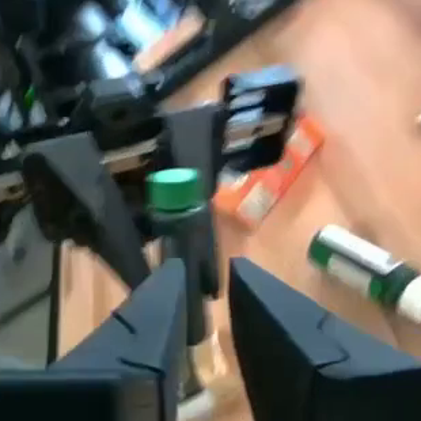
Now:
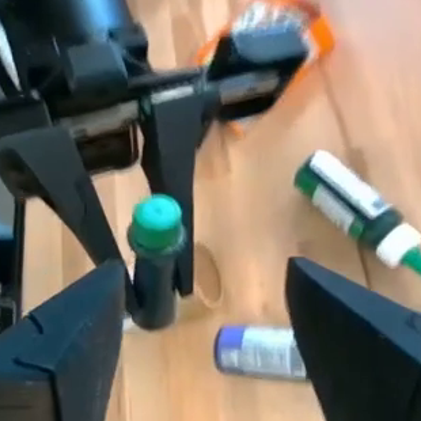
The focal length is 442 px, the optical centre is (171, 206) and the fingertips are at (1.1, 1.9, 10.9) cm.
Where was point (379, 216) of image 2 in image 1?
[393, 271]
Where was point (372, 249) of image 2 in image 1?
[394, 306]
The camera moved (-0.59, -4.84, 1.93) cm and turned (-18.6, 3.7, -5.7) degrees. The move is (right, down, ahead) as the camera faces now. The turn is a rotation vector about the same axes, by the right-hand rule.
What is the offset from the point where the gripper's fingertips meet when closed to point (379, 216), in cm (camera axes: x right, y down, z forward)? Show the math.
Match in image 1: (393, 271)
Lens distortion: small
Without the rotation = (393, 271) rotated by (18.6, -3.7, 5.7) degrees = (358, 146)
Shift in y = 146 - 216 = -70 px
Pixels from centre = 146 - 206 = -60 px
Depth = (focal length · move down - pixels from centre · move ahead) / shift = (442 · (-4.84) - (-60) · 1.93) / (-70) = (-2139.28 - (-115.8)) / (-70) = -2023.48 / (-70) = 28.9 cm
Right of the camera = (x - centre x) · depth / focal length = (379 - 171) · 28.9 / 442 = 13.6 cm
Down from the camera = (y - centre y) · depth / focal length = (216 - 206) · 28.9 / 442 = 0.7 cm
From the fingertips = (right, down, depth) - fingertips = (13.6, 0.7, 28.9) - (1.1, 1.9, 10.9) = (12.5, -1.2, 18.0) cm
Between the fingers? no
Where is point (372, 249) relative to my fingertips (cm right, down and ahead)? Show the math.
Match in image 1: (394, 306)
Lens distortion: small
Without the rotation = (394, 306) rotated by (18.6, -3.7, 5.7) degrees = (351, 179)
Shift in y = 179 - 249 = -70 px
Pixels from centre = 179 - 206 = -27 px
Depth = (focal length · move down - pixels from centre · move ahead) / shift = (442 · (-4.84) - (-27) · 1.93) / (-70) = (-2139.28 - (-52.11)) / (-70) = -2087.17 / (-70) = 29.8 cm
Right of the camera = (x - centre x) · depth / focal length = (372 - 171) · 29.8 / 442 = 13.6 cm
Down from the camera = (y - centre y) · depth / focal length = (249 - 206) · 29.8 / 442 = 2.9 cm
From the fingertips = (right, down, depth) - fingertips = (13.6, 2.9, 29.8) - (1.1, 1.9, 10.9) = (12.5, 1.0, 18.9) cm
Between the fingers? no
